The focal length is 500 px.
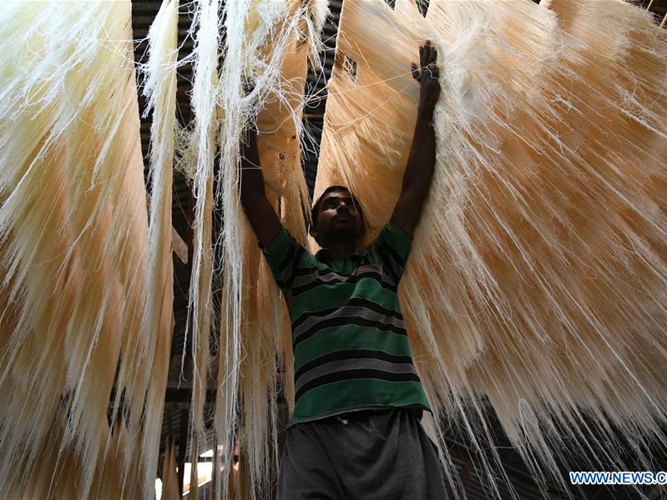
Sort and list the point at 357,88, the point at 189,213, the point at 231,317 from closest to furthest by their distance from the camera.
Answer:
1. the point at 231,317
2. the point at 357,88
3. the point at 189,213

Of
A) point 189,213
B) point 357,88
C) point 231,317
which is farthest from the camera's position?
point 189,213

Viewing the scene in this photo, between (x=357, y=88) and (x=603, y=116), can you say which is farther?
(x=357, y=88)

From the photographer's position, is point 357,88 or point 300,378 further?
point 357,88

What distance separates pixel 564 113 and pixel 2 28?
107cm

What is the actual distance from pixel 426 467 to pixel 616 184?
694 millimetres

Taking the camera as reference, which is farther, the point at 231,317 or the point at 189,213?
the point at 189,213

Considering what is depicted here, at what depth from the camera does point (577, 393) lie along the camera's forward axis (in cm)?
118

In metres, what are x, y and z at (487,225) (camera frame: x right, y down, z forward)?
(0.34, -0.05, 1.09)

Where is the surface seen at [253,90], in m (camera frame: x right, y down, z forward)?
(-0.15, -0.30, 0.94)

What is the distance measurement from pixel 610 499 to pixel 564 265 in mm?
3370

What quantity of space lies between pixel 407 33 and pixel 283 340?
0.76 metres

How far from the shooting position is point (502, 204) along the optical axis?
3.57 feet

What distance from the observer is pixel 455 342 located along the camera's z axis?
47.2 inches

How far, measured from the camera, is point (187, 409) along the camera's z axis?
6.22 feet

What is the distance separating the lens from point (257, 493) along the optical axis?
1345 mm

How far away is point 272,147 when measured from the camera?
1.11 m

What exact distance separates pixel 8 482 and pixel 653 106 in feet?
5.04

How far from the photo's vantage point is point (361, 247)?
50.5 inches

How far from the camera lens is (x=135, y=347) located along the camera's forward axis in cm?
105

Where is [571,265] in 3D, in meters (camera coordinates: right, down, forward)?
(0.52, 0.03, 1.10)

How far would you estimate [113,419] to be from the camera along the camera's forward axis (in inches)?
43.6

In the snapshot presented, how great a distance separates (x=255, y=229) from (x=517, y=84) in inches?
24.8
